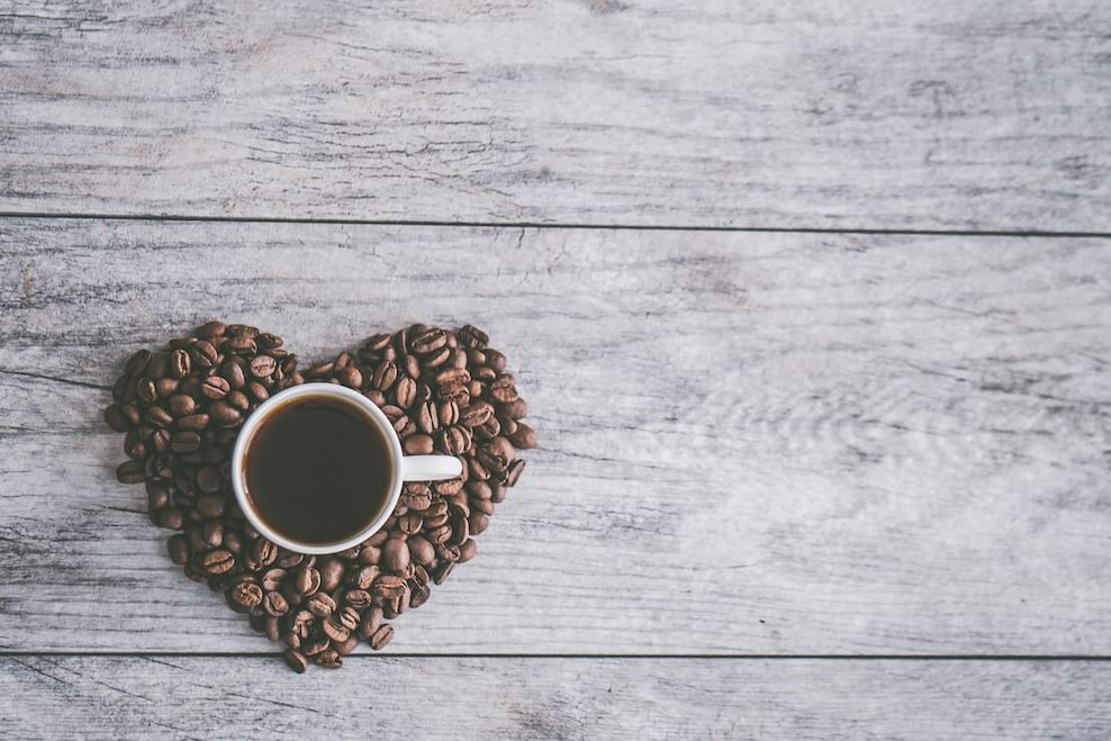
The pile of coffee beans has a depth from the camera of 58.6 centimetres.
A grasp on the white ceramic cup at (391, 442) requires a jaw opening of about 6.1 centimetres.
The estimated width of the pile of coffee beans is 15.4 centimetres.
Measured across, the espresso cup at (324, 469) comes to 6.3 centimetres.
